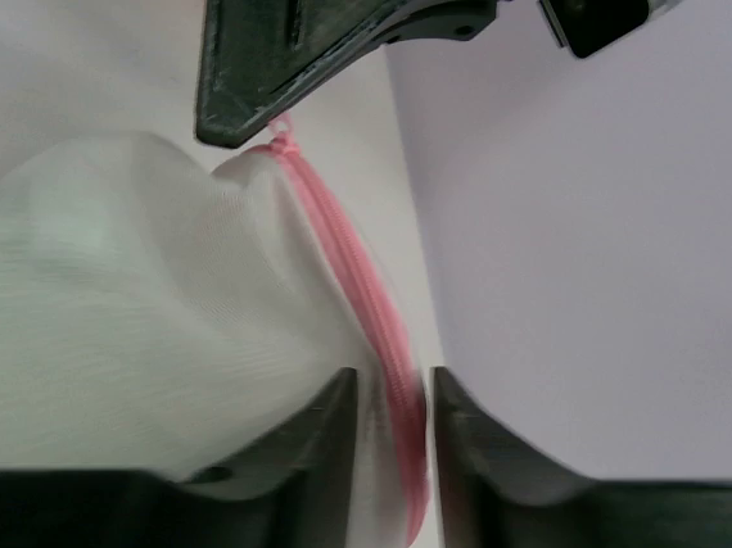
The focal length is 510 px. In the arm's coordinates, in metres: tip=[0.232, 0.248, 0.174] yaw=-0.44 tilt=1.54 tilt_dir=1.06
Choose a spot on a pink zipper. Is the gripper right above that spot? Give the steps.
Pink zipper: at (405, 401)
Spot straight below the gripper: (64, 454)
Offset right in the picture ~ -0.004 m
Offset up in the picture ~ -0.010 m (as if seen from straight overhead; perspective puts the point's pixel above the landing spot)
Picture right, in the arm's axes = (cos(yaw), sin(yaw)) = (cos(-0.44), sin(-0.44)) = (0.905, -0.426)
Picture up, in the arm's axes = (-sin(yaw), cos(yaw)) = (0.426, 0.905)
Move = offset right * picture right + offset up * picture up = -0.004 * (0.905, -0.426) + (-0.010) * (0.426, 0.905) = (-0.008, -0.007) m
Target = tip + move = (0.232, 0.248) + (-0.008, -0.007) = (0.224, 0.241) m
Distance to move = sqrt((-0.008)**2 + (-0.007)**2) = 0.011 m
Lined up (within 0.02 m)? 0.011 < 0.02, so yes
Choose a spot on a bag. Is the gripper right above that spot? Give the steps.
Bag: at (180, 304)
Spot straight below the gripper: (64, 454)
Offset right in the picture ~ 0.010 m
Offset up in the picture ~ 0.072 m
Picture right, in the arm's axes = (cos(yaw), sin(yaw)) = (cos(-0.44), sin(-0.44)) = (0.905, -0.426)
Picture up, in the arm's axes = (-sin(yaw), cos(yaw)) = (0.426, 0.905)
Move = offset right * picture right + offset up * picture up = 0.010 * (0.905, -0.426) + 0.072 * (0.426, 0.905) = (0.040, 0.061) m
Target = tip + move = (0.232, 0.248) + (0.040, 0.061) = (0.272, 0.309) m
Distance to move = sqrt(0.040**2 + 0.061**2) = 0.073 m
Lined up (within 0.02 m)? 0.073 >= 0.02, so no
